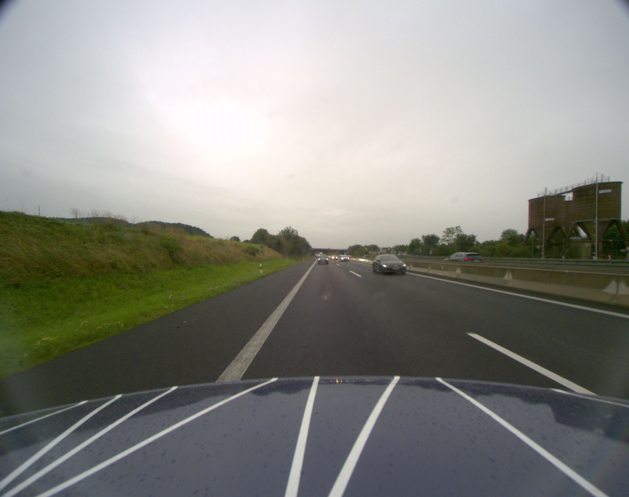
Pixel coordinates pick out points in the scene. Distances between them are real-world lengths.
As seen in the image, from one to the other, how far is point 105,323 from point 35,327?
5.78 feet

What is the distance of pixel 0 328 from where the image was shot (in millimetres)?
5471

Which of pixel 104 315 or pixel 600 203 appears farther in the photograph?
pixel 600 203

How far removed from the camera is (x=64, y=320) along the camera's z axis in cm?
668

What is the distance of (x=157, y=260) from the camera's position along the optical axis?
44.2ft

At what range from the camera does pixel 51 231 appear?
10.3 metres

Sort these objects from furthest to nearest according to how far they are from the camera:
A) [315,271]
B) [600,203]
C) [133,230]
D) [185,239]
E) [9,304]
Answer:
1. [600,203]
2. [315,271]
3. [185,239]
4. [133,230]
5. [9,304]

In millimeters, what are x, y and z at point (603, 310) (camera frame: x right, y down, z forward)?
(7600, 1627, 6078)

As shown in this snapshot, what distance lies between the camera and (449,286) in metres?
11.1

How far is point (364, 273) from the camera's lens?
1874 centimetres

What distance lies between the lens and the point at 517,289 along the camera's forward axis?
8.98 meters

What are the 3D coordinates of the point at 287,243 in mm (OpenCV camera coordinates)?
(-7703, -1181, 67712)

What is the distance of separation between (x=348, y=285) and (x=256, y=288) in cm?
490

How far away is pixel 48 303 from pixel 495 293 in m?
14.8

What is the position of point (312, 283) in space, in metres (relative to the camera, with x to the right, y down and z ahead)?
(-0.14, 2.10, 13.95)

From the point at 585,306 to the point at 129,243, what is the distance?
19140 mm

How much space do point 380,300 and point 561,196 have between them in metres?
73.1

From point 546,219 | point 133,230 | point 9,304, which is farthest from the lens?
point 546,219

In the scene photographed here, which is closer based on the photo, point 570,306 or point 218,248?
point 570,306

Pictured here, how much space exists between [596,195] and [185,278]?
229 ft

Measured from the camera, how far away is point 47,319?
6.34 meters

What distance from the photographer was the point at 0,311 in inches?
233

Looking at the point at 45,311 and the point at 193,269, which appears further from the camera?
the point at 193,269
